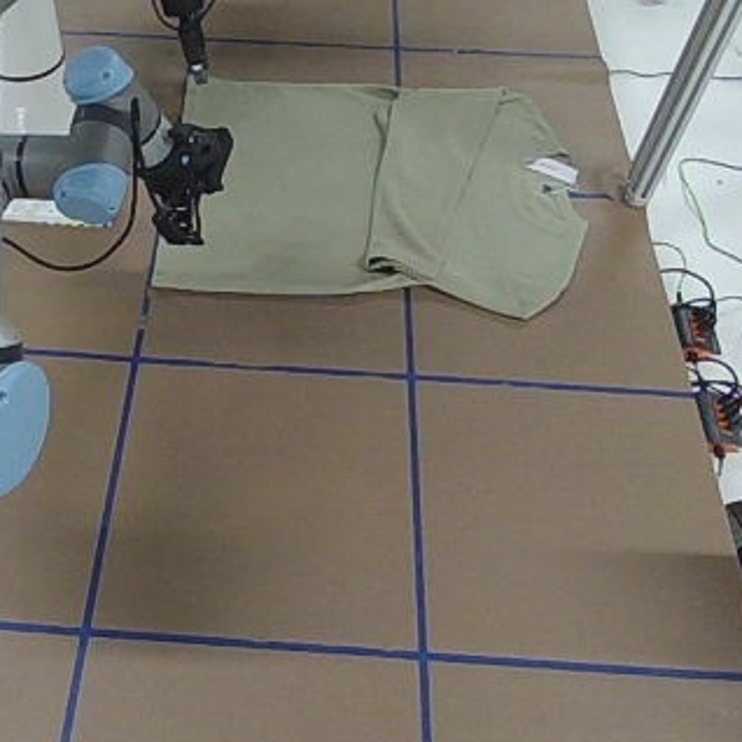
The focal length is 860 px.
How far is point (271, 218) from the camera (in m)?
1.416
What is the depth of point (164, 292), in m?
1.321
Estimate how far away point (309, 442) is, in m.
1.172
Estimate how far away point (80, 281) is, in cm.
133.9
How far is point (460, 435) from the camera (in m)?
1.184
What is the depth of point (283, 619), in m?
1.029
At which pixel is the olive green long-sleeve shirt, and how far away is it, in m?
(467, 192), 1.453 m
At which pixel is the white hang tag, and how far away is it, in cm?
(544, 164), 148.7 cm
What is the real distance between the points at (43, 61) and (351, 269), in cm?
55.3
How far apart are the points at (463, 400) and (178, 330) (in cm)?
42.6
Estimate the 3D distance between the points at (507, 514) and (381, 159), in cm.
68.1
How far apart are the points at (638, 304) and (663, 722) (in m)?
0.625
